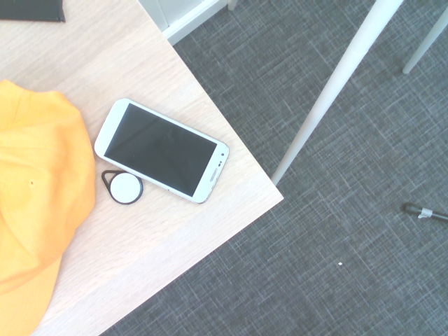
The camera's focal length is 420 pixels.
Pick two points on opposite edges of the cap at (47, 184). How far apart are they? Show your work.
Actual size ≈ 19.7 cm
Edges: (47, 92), (47, 306)
Apparent size = 306 - 92 = 214 px
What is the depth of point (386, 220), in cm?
104.5
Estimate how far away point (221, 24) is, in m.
1.057
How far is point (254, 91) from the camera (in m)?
1.050
